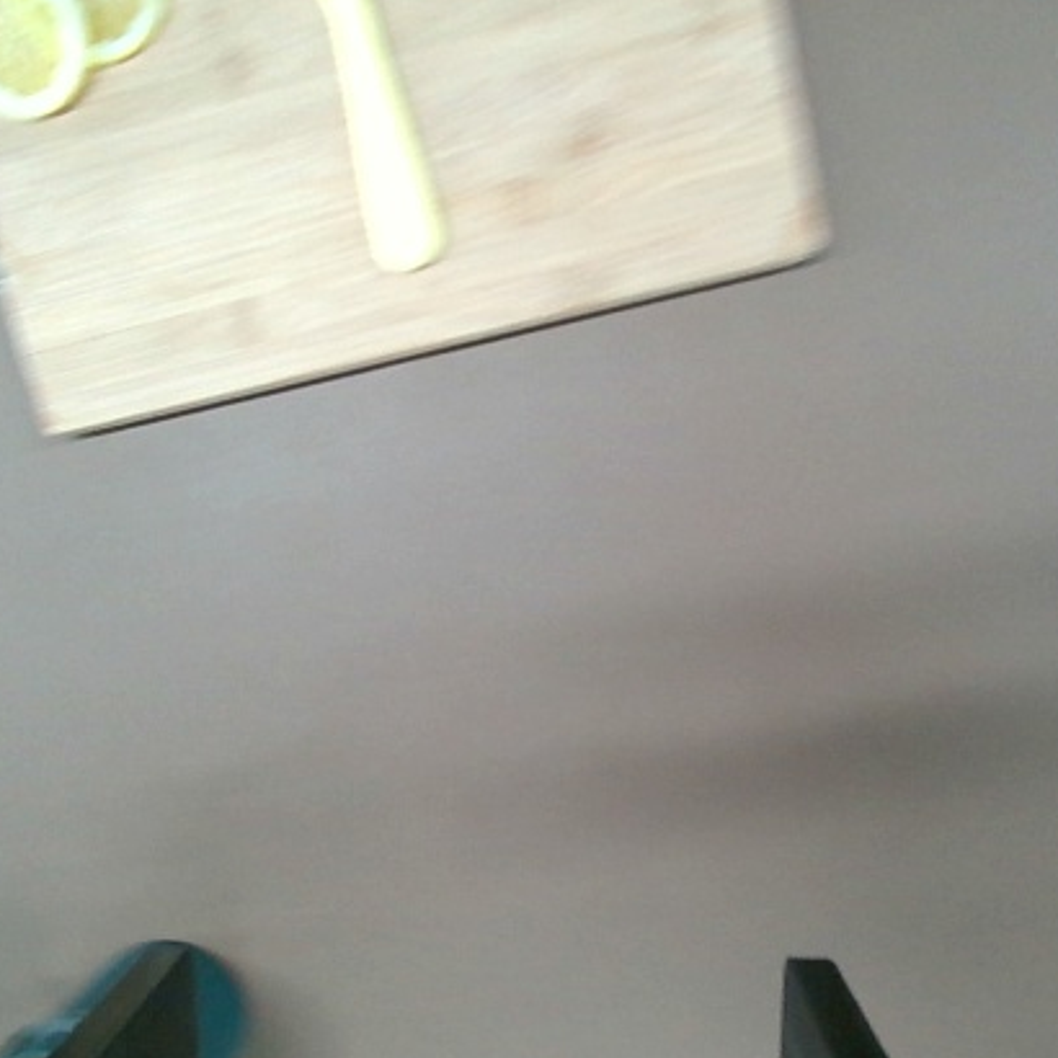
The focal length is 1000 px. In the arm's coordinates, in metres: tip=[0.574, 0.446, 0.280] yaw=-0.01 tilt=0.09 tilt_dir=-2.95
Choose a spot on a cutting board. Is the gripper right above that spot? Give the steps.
Cutting board: at (620, 140)
Spot straight below the gripper: (589, 665)
Gap right in the picture ≈ 0.015 m
Gap up in the picture ≈ 0.216 m
Picture right, in the arm's axes = (cos(yaw), sin(yaw)) = (cos(-0.01), sin(-0.01)) = (1.000, -0.010)
Picture up, in the arm's axes = (-sin(yaw), cos(yaw)) = (0.010, 1.000)
Move = gap right × picture right + gap up × picture up = 0.015 × (1.000, -0.010) + 0.216 × (0.010, 1.000) = (0.017, 0.216) m
Goal = tip + move = (0.574, 0.446) + (0.017, 0.216) = (0.591, 0.662) m
Distance to move = √(0.017² + 0.216²) = 0.217 m
Lined up (within 0.02 m)? 0.217 ≥ 0.02, so no
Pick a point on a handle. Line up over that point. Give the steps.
Handle: at (390, 161)
Spot straight below the gripper: (589, 665)
Gap right in the picture ≈ -0.077 m
Gap up in the picture ≈ 0.209 m
Picture right, in the arm's axes = (cos(yaw), sin(yaw)) = (cos(-0.01), sin(-0.01)) = (1.000, -0.010)
Picture up, in the arm's axes = (-sin(yaw), cos(yaw)) = (0.010, 1.000)
Move = gap right × picture right + gap up × picture up = -0.077 × (1.000, -0.010) + 0.209 × (0.010, 1.000) = (-0.075, 0.210) m
Goal = tip + move = (0.574, 0.446) + (-0.075, 0.210) = (0.499, 0.656) m
Distance to move = √((-0.075)² + 0.210²) = 0.223 m
Lined up to begin with (within 0.02 m)? 0.223 ≥ 0.02, so no
